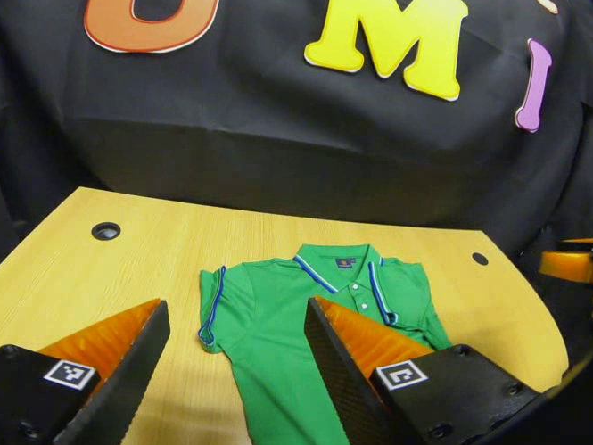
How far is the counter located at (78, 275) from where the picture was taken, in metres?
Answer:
0.31 metres
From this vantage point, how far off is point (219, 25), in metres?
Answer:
0.35 metres
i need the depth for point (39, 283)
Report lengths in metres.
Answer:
0.27 metres
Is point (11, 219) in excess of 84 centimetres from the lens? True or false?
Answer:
false
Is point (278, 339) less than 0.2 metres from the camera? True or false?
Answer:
false
